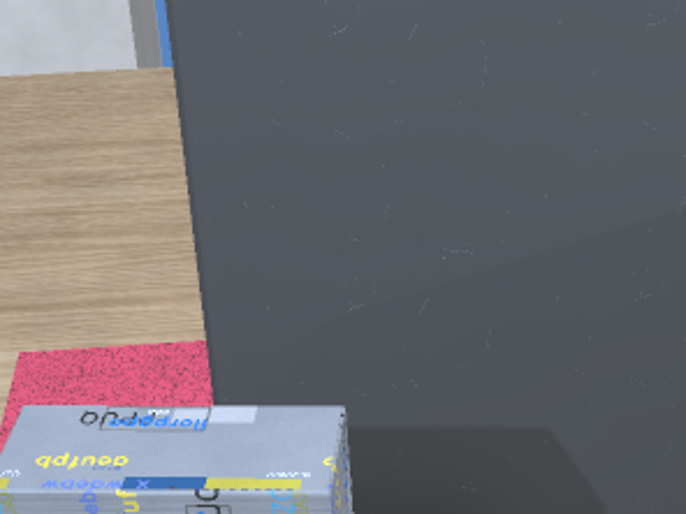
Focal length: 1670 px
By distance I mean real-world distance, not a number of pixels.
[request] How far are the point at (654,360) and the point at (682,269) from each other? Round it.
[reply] 0.04m
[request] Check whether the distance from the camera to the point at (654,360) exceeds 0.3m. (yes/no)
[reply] yes
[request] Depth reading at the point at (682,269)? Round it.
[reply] 0.59m
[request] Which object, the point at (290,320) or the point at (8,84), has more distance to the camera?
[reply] the point at (8,84)
